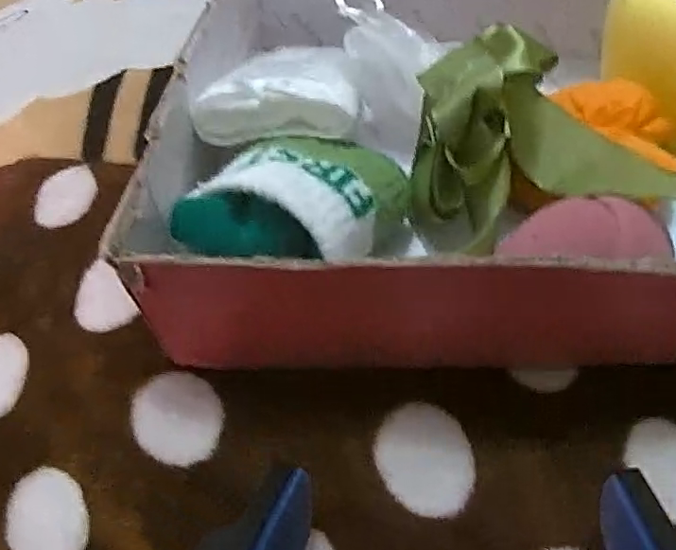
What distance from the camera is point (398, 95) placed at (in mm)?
183

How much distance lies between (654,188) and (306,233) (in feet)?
0.30

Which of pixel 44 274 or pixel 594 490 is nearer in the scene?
pixel 594 490

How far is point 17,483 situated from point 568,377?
0.512 ft

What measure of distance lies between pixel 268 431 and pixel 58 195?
12.8 cm

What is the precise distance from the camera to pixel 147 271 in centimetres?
12.5

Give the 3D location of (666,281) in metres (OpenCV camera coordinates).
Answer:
(0.071, 0.000, 0.112)

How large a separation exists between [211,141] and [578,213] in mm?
112

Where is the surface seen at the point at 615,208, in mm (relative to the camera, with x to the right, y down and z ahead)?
(69, -18, 134)

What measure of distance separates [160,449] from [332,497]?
4.6cm

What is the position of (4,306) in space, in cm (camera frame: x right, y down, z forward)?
(-11.4, 0.8, 17.3)

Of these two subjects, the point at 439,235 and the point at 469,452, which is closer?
the point at 469,452

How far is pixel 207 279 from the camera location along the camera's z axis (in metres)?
0.12

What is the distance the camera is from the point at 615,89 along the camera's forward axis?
0.594 ft

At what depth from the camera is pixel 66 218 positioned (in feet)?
0.64

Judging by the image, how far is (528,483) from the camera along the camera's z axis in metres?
0.13

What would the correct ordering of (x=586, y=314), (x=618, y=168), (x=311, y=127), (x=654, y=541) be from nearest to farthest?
(x=654, y=541) < (x=586, y=314) < (x=618, y=168) < (x=311, y=127)

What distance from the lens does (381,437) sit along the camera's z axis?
142 mm

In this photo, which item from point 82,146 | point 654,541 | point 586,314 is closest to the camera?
point 654,541

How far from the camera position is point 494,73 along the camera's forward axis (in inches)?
5.99

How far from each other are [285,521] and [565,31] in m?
0.24

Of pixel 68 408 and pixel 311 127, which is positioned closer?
pixel 68 408

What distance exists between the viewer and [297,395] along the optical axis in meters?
0.15
